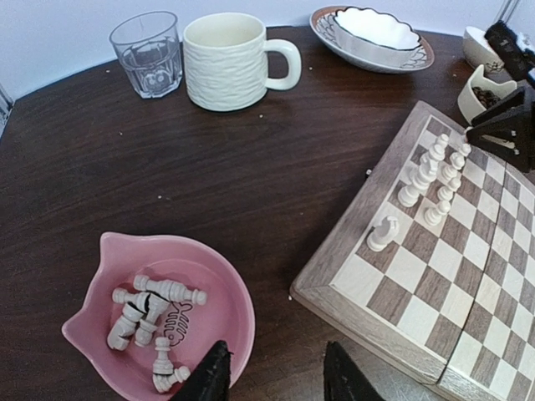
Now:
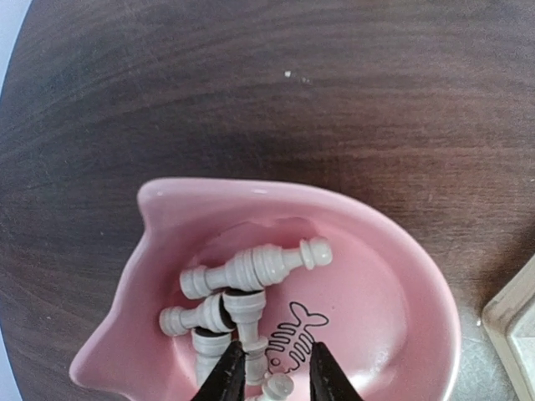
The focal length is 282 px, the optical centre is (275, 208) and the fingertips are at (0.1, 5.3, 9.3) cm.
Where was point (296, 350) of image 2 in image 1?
[180, 327]
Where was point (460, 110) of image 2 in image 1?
[247, 193]
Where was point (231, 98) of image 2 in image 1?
[133, 213]
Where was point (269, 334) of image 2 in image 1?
[164, 321]
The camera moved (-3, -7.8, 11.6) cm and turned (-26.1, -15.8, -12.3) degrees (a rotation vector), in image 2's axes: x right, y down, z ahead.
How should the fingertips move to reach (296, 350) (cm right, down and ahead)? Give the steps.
Same point in image 1: (180, 327)
Lens distortion: large, but it has little effect on this depth
With the camera's turn undone = (180, 327) rotated by (26.1, 15.8, 12.3) degrees = (258, 178)
Parallax in y = 178 - 350 = -172 px
Pixels from centre = 178 - 208 = -30 px
Depth = (focal length · move down - pixels from centre · move ahead) / parallax = (282 · (-7.8) - (-30) · 11.6) / (-172) = (-2199.6 - (-348)) / (-172) = -1851.6 / (-172) = 10.8 cm
Right of the camera ≈ 0.9 cm
Down from the camera ≈ 6.0 cm
From the fingertips = (right, down, depth) - fingertips = (0.9, 6.0, 10.8) - (0.1, 5.3, 9.3) = (0.8, 0.7, 1.5) cm
Between the fingers? maybe
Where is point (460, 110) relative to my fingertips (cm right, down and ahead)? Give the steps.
Same point in image 1: (247, 193)
Lens distortion: too large to triangulate
Depth ≈ 10.9 cm
Right of the camera ≈ 8.8 cm
Down from the camera ≈ -4.7 cm
From the fingertips = (right, down, depth) - fingertips = (8.8, -4.7, 10.9) - (0.1, 5.3, 9.3) = (8.7, -10.0, 1.6) cm
Between the fingers? no
